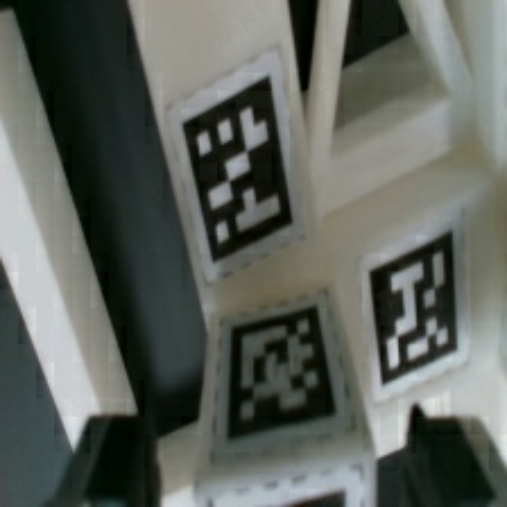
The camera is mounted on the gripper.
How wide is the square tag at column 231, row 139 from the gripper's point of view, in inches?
1.0 in.

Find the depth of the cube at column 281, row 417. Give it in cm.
6.6 cm.

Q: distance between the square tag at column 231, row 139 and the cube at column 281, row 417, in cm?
3.5 cm.

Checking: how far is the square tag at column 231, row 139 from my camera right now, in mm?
78 mm.

